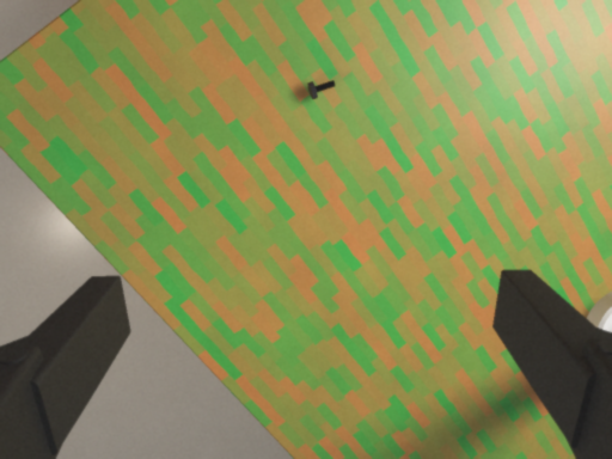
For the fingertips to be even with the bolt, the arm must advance 30.4cm.
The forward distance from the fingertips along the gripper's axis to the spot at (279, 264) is 28.3cm.
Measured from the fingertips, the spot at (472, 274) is 38.4cm away.
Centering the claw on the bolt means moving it 1.1cm to the right and 2.4cm up.
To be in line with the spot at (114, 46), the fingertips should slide 15.3cm to the left.
